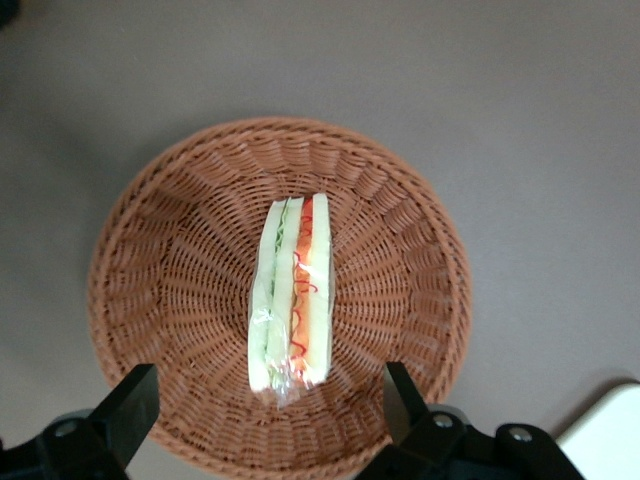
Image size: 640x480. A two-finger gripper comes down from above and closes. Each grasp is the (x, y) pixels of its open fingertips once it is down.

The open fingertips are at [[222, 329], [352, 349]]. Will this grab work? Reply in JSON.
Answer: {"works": true}

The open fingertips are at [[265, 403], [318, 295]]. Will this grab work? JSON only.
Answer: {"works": false, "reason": "slips"}

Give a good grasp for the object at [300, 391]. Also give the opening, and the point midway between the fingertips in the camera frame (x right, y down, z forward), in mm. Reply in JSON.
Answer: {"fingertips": [[235, 319], [342, 327]], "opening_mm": 69, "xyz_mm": [-22, 51, 251]}

